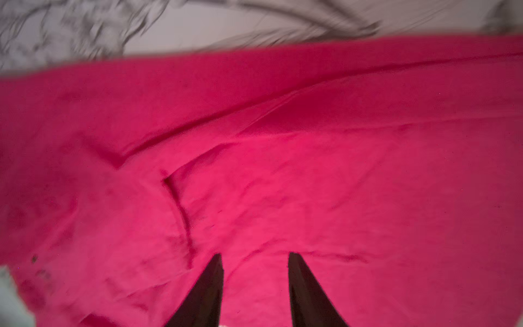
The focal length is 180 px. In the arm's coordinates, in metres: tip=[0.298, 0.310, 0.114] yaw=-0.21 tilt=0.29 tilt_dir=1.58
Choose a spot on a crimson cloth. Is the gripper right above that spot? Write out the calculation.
Crimson cloth: at (346, 153)
Going straight down, the gripper lands at: (264, 193)
Offset right in the picture ≈ 0.080 m
Offset up in the picture ≈ 0.041 m
Picture right, in the arm's axes = (cos(yaw), sin(yaw)) = (cos(-0.21), sin(-0.21)) = (0.978, -0.208)
Picture up, in the arm's axes = (-sin(yaw), cos(yaw)) = (0.208, 0.978)
Move = offset right × picture right + offset up × picture up = 0.080 × (0.978, -0.208) + 0.041 × (0.208, 0.978) = (0.087, 0.023) m
Target = tip + move = (0.298, 0.310) + (0.087, 0.023) = (0.385, 0.333) m
Length of the move = √(0.087² + 0.023²) = 0.090 m
Lined up (within 0.02 m)? 0.090 ≥ 0.02, so no
